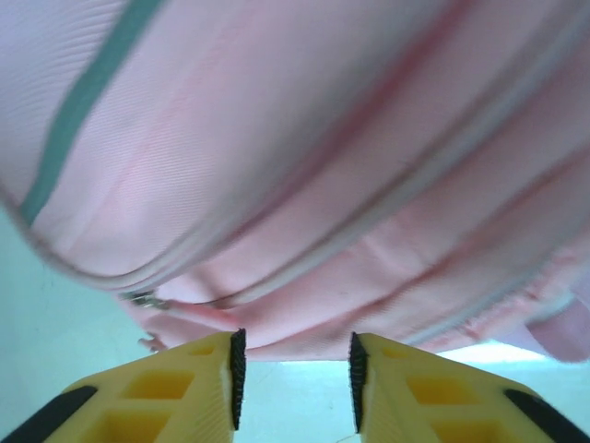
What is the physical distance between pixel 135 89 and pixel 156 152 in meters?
0.020

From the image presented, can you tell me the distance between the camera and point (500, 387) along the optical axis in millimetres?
65

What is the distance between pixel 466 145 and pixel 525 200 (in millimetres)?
30

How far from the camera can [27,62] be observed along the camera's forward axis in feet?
0.412

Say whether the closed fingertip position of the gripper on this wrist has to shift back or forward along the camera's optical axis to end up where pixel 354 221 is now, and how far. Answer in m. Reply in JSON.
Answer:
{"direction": "forward", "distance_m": 0.028}

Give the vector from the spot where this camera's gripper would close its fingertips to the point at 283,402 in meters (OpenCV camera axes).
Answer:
(-0.008, 0.089, 0.150)

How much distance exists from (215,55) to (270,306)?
9.4 cm

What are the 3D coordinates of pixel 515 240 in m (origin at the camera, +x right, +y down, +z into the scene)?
(0.074, 0.006, 0.120)

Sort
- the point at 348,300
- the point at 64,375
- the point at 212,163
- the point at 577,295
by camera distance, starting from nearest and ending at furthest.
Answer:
the point at 212,163
the point at 348,300
the point at 577,295
the point at 64,375

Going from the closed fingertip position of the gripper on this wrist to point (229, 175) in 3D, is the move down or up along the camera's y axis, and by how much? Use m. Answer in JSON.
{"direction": "up", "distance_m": 0.048}

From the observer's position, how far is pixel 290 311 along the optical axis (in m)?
0.145

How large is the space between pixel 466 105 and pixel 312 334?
0.100 m

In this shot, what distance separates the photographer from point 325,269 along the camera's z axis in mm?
136

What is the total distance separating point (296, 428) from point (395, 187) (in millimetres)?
198

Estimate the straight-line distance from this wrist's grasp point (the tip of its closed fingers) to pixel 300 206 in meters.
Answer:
0.049

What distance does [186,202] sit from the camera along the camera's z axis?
119 millimetres

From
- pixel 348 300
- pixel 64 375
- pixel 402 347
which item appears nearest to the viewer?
pixel 402 347

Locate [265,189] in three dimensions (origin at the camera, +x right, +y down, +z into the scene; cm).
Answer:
(-0.9, -1.0, 11.6)

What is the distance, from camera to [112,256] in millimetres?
137

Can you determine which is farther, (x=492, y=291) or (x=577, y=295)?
(x=577, y=295)

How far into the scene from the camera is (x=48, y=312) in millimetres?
331

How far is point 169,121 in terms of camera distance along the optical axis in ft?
0.368

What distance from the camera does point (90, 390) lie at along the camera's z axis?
0.063 m

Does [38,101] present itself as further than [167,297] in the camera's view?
No

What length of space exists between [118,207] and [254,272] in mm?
54

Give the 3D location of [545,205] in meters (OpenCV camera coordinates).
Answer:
(0.082, -0.005, 0.116)

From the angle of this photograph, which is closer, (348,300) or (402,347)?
(402,347)
